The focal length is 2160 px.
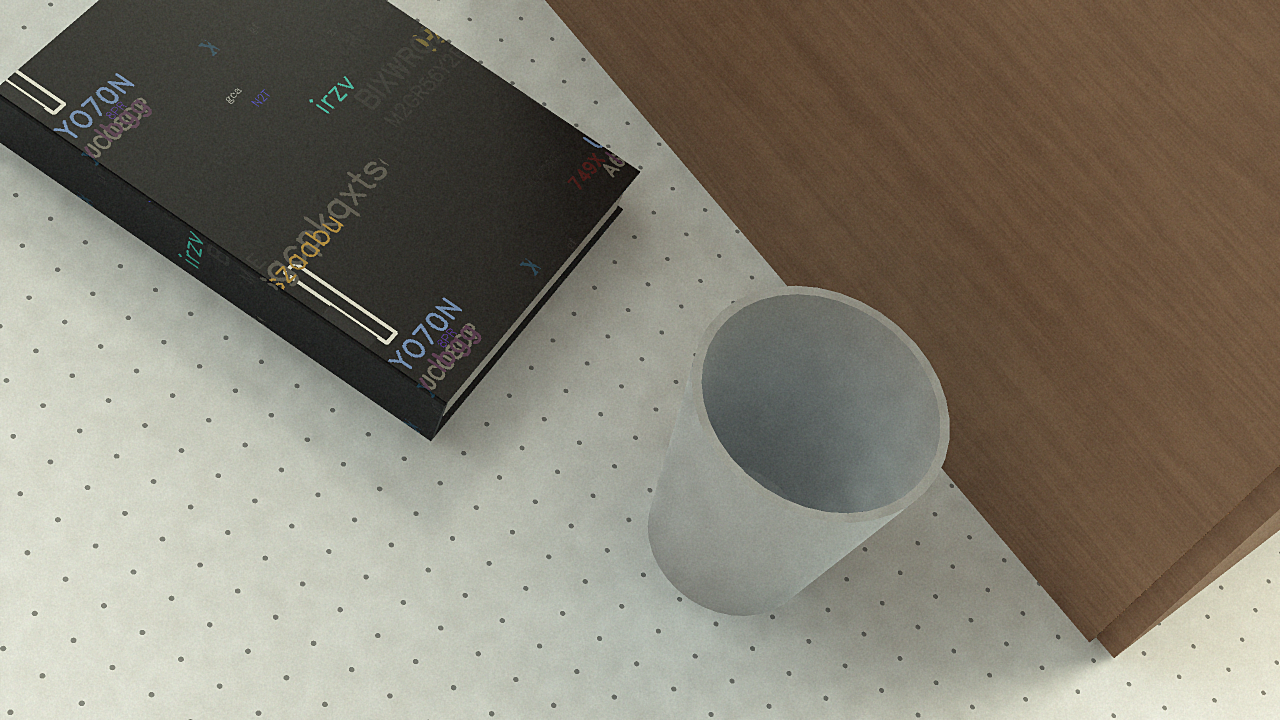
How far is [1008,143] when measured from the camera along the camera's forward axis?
0.643 meters

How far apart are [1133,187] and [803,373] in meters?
0.120

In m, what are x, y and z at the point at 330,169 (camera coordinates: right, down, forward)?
(-0.101, -0.062, 0.704)

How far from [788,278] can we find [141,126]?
226 millimetres

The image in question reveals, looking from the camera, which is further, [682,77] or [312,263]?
[682,77]

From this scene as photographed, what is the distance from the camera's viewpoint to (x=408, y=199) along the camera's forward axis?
706 mm

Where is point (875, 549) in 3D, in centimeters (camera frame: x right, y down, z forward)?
(7.8, 6.2, 71.3)

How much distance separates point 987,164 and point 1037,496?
0.118 m

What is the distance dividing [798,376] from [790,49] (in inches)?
4.31

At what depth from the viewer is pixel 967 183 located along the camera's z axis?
66.5 centimetres

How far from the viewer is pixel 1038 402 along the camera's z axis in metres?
0.683

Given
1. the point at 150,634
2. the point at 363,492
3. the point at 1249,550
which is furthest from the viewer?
the point at 1249,550

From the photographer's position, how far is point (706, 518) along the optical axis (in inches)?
25.08

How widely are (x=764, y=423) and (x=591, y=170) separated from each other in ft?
0.358

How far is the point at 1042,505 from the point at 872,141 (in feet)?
0.429

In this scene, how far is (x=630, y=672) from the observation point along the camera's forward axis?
2.182 ft

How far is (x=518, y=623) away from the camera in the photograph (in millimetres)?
664

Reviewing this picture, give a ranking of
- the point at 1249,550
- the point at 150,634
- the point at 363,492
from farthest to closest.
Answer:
the point at 1249,550
the point at 363,492
the point at 150,634

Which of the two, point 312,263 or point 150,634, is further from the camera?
point 312,263

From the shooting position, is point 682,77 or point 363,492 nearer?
point 363,492

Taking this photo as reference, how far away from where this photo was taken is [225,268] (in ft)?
2.239

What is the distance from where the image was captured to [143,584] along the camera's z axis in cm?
63.7

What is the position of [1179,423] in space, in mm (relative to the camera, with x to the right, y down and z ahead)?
(159, 19, 639)
